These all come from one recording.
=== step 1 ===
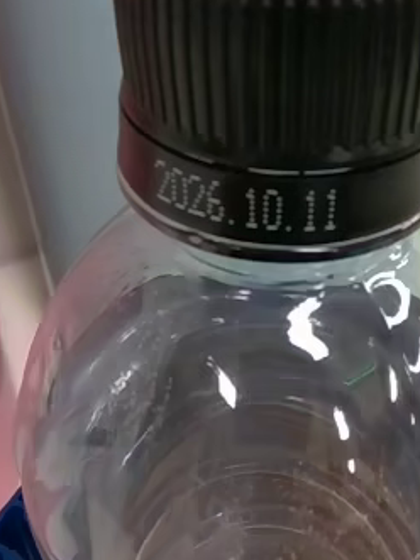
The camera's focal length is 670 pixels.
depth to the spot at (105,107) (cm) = 17.0
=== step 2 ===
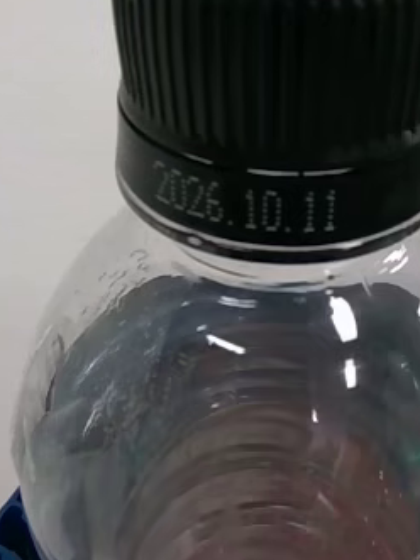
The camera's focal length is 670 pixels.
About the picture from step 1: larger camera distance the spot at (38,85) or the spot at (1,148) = spot at (1,148)
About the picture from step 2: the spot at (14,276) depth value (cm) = 33.6
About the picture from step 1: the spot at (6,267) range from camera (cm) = 35.2
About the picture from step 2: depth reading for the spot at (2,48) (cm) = 32.2
